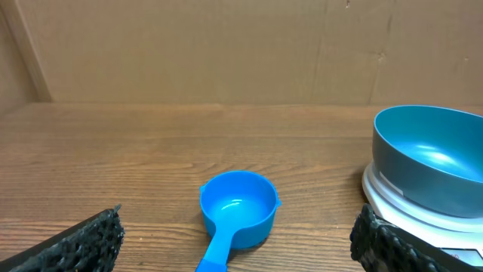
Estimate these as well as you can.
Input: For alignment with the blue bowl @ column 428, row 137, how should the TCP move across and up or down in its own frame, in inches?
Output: right: 10.5 inches; down: 3.2 inches
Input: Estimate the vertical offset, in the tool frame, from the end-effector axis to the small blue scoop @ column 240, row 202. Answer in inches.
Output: down: 5.6 inches
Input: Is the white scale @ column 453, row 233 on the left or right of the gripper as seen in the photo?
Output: right
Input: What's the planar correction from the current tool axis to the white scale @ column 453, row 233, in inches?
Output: right: 8.7 inches; down: 5.1 inches
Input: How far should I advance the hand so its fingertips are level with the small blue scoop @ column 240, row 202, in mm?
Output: around 175 millimetres
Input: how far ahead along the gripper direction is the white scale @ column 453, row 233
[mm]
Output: around 113 millimetres
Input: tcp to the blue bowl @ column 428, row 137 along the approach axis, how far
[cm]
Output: around 24.2 centimetres
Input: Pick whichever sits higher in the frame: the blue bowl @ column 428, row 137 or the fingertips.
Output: the blue bowl @ column 428, row 137
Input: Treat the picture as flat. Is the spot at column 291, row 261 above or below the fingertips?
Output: below
